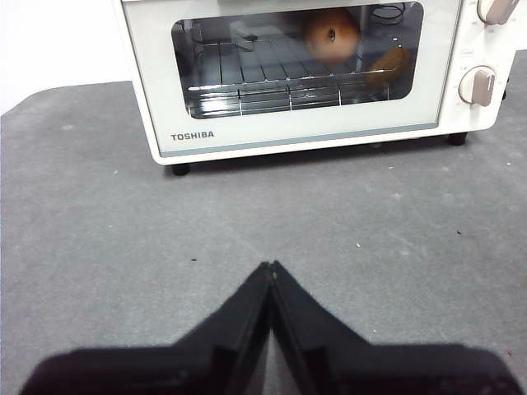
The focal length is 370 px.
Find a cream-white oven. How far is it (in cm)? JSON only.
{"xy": [313, 123], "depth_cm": 38.1}
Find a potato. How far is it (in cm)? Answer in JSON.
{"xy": [332, 35], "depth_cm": 34.0}
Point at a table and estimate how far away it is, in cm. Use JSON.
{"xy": [100, 222], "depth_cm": 35.0}
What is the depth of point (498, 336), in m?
0.229
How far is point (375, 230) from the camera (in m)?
0.317
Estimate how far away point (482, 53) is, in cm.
35.0
